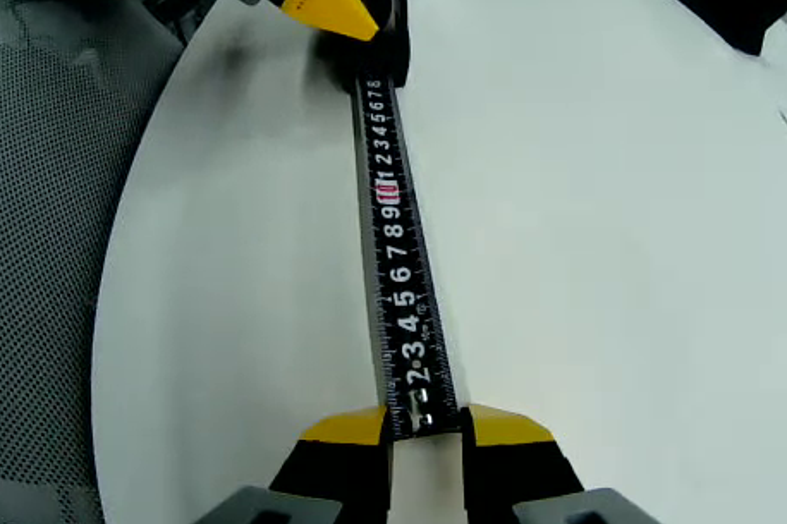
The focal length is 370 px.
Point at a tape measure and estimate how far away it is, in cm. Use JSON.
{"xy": [420, 394], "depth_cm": 11.6}
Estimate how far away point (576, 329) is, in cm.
13.9
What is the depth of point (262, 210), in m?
0.17
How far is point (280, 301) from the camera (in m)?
0.15
